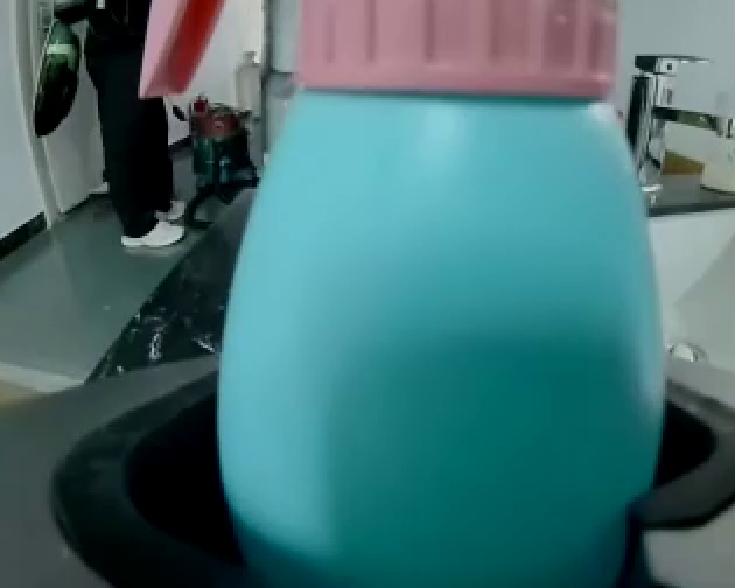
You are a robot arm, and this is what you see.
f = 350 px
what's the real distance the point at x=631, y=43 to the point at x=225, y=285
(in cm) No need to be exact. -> roughly 139 cm
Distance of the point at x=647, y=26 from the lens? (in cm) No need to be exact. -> Estimated at 68 cm.
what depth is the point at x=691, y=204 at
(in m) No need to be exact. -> Close to 0.31 m.
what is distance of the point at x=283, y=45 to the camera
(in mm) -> Looks like 1043 mm.
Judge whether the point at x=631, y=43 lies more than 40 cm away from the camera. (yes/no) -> yes
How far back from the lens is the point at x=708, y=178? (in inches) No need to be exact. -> I'd estimate 13 in.
